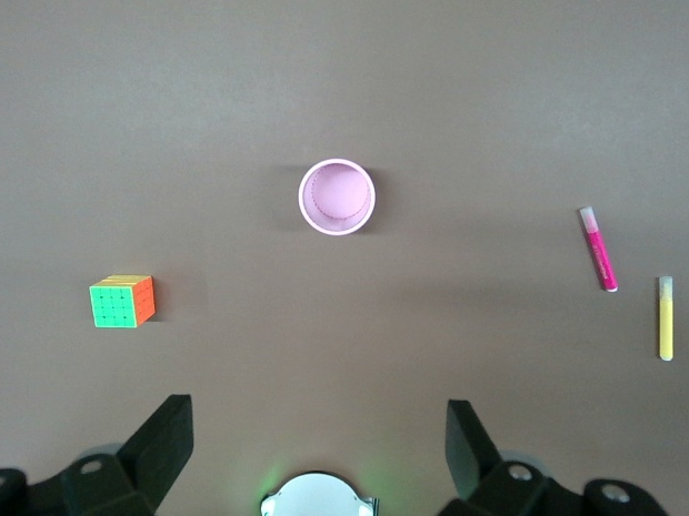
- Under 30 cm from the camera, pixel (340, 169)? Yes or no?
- no
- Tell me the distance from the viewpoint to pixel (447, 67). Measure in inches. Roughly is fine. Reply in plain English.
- Relative to the camera, pixel (447, 67) sits at a depth of 22 in.
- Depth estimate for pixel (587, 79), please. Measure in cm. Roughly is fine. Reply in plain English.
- The distance between the lens and pixel (587, 79) is 56 cm.
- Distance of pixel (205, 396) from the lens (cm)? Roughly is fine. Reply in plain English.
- The camera sees pixel (205, 396) at a depth of 68 cm.
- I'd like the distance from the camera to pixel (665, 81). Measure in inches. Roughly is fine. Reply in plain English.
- Seen from the camera, pixel (665, 81) lies at a depth of 22 in.
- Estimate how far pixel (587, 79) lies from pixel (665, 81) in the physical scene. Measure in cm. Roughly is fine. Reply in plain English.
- The distance from pixel (665, 81) to pixel (587, 79) is 10 cm.
